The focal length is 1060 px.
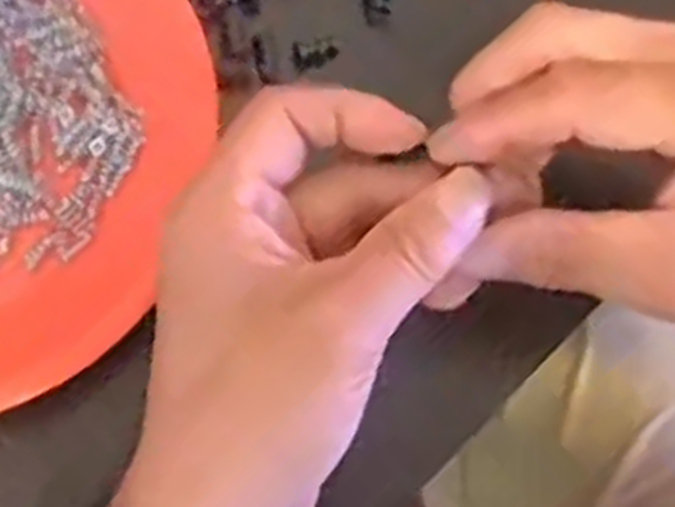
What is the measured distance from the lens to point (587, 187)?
0.339 meters

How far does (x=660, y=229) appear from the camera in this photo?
305 mm

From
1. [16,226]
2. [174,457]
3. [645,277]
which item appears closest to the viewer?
[174,457]

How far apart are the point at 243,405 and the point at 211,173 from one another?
0.207 ft

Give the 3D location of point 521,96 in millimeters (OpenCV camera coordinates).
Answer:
(50, -43, 301)

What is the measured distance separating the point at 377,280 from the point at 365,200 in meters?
0.037

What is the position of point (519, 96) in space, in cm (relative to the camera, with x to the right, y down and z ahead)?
(4.9, -4.3, 30.1)

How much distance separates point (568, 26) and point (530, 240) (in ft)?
0.199

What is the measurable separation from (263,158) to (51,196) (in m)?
0.096

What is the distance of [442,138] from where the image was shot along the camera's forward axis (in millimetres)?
307

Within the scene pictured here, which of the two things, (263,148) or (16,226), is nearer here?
(263,148)

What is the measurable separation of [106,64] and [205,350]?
133 millimetres

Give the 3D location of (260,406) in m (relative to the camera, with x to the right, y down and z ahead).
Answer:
(-0.020, 0.040, 0.282)

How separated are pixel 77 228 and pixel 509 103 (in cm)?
15.0

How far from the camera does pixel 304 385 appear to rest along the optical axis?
284mm

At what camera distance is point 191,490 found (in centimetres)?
27.6

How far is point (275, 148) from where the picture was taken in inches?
11.82

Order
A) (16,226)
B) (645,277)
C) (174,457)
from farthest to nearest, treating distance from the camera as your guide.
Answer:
(16,226)
(645,277)
(174,457)

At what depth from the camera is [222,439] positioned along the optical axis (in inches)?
11.02

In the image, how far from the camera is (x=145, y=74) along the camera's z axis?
1.193 feet

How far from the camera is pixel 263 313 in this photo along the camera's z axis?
0.934 feet

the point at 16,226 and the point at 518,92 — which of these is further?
the point at 16,226
